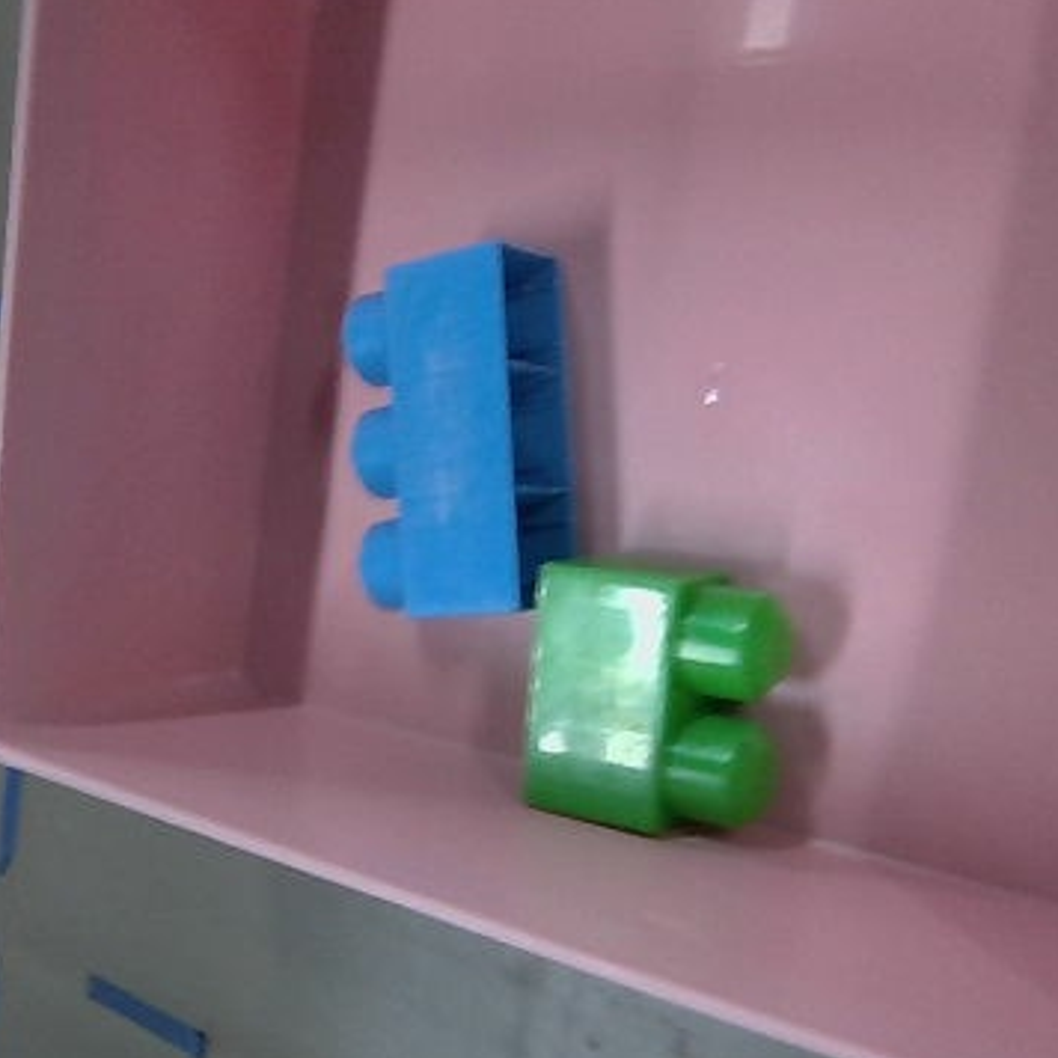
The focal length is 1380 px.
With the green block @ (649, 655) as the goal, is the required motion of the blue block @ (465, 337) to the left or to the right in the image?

right

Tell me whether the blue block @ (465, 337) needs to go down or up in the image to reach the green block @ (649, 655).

down

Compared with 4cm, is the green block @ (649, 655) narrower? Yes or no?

no

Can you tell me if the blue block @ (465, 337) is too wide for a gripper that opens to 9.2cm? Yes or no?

no

